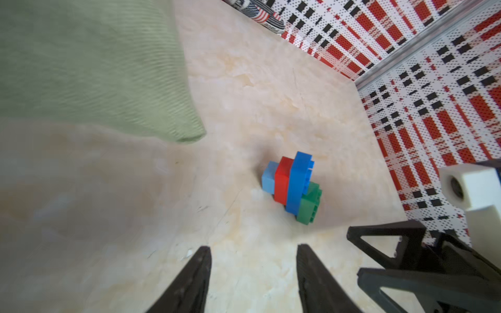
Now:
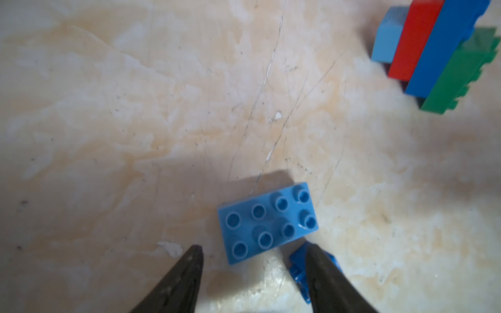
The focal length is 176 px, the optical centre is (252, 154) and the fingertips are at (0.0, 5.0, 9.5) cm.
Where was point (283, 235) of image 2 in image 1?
out of view
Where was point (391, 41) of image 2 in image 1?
[270, 185]
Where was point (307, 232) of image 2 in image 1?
out of view
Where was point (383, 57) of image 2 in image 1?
[268, 190]
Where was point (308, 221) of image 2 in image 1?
out of view
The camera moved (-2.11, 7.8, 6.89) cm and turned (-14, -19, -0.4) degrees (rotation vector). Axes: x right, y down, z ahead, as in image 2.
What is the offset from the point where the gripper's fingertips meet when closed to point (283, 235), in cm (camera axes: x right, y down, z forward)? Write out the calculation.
In image 1: out of view, so can't triangulate
Depth by eye: about 10.9 cm
Right of the camera: about 1.9 cm
Down from the camera: about 4.7 cm
From the fingertips = (right, down, depth) - fingertips = (1.9, 4.7, 10.9) - (0.0, 5.0, 9.5) = (1.9, -0.3, 1.4) cm
Between the fingers? maybe
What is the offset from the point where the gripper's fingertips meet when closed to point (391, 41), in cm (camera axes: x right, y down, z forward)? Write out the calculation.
In image 1: (270, 185)
Lens distortion: small, but non-square pixels can throw off triangulation
Depth by eye: about 16.0 cm
Right of the camera: about 12.6 cm
Down from the camera: about -9.7 cm
From the fingertips = (right, down, depth) - fingertips = (12.6, -9.7, 16.0) - (0.0, 5.0, 9.5) = (12.6, -14.7, 6.5) cm
Between the fingers? no
